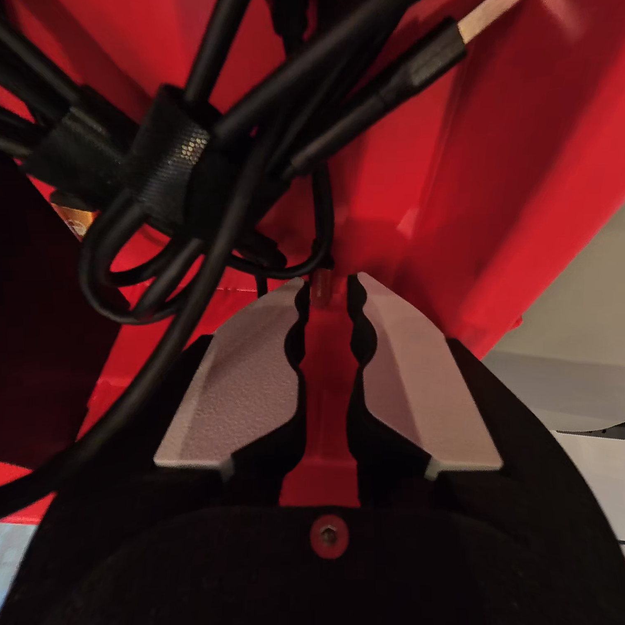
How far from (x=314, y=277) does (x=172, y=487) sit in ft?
0.310

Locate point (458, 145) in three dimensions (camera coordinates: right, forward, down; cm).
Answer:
(4.0, 8.5, -4.5)

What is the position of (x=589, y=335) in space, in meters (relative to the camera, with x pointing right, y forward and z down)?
(0.155, 0.176, 0.013)

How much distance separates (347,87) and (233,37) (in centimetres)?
2.4

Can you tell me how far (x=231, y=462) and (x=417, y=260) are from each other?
0.305ft

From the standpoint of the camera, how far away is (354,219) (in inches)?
4.83

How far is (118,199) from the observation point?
0.072 m

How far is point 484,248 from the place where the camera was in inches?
2.93

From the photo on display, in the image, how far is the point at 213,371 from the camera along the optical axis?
84 mm

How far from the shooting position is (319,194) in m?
0.101

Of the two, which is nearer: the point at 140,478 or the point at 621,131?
the point at 621,131

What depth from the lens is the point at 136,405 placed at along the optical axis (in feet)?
0.212

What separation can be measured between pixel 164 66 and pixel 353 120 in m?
0.059

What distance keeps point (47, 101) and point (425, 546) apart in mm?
104

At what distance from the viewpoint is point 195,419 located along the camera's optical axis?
73 millimetres

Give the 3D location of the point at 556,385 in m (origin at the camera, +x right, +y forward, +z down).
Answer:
(0.181, 0.237, 0.054)

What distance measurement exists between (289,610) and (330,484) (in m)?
0.086

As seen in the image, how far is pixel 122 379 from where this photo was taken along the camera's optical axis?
0.150 meters

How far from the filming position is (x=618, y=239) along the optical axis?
0.393 feet
